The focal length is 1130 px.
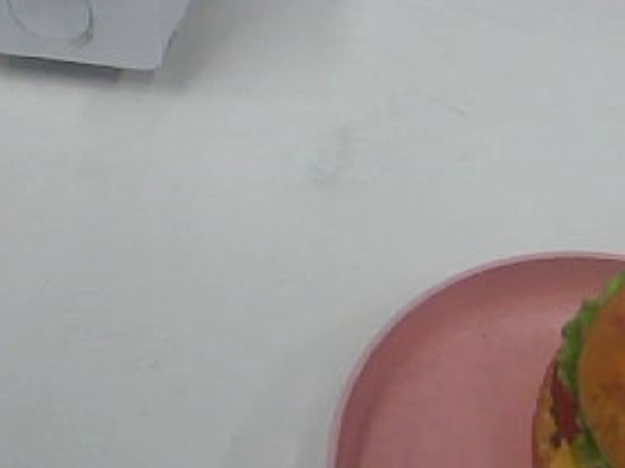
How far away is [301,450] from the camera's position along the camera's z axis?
404 mm

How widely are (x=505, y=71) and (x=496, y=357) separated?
0.186 metres

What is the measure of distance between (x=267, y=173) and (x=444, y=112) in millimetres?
93

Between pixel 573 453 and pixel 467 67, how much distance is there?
0.259 meters

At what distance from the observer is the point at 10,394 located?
422mm

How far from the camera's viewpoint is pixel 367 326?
0.444 meters

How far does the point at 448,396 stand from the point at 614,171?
0.520 feet

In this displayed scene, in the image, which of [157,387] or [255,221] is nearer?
[157,387]

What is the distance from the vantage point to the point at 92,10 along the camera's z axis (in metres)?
0.507

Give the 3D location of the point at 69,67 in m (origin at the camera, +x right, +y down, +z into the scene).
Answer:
(-0.114, -0.078, 0.552)

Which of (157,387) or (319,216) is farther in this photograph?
(319,216)

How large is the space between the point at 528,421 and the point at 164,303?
0.149 metres

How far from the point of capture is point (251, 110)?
53.1cm

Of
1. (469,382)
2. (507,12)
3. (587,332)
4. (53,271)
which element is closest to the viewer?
(587,332)

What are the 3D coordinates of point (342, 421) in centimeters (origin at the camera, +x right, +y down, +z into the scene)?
(1.0, 6.3, 38.1)

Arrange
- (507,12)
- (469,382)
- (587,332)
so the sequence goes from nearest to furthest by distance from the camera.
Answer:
(587,332) < (469,382) < (507,12)

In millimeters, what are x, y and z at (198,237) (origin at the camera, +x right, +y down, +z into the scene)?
(-47, 2, 476)

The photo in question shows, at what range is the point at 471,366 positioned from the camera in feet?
1.373

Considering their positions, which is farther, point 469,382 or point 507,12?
point 507,12

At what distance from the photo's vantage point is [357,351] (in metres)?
0.435

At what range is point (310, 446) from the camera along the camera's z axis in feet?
1.330

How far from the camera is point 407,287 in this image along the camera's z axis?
45.8 cm

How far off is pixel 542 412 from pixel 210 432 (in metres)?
0.119
